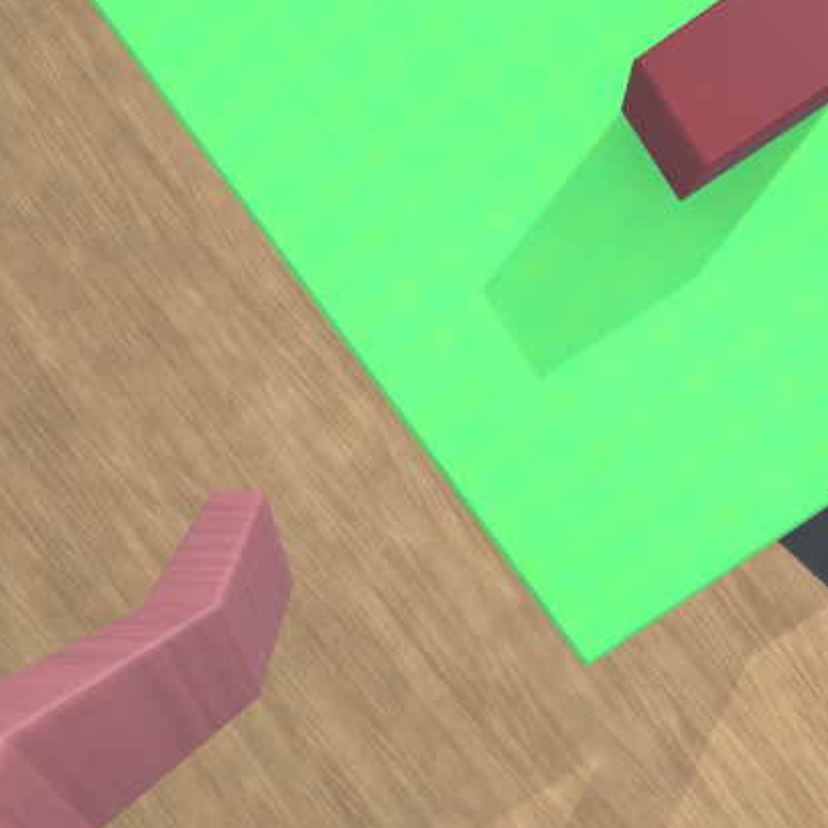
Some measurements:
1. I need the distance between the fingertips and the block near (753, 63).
About 101 mm.
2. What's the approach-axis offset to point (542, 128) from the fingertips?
About 104 mm.
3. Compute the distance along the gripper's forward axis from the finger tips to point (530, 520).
About 50 mm.
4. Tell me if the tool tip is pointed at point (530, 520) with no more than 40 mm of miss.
No.
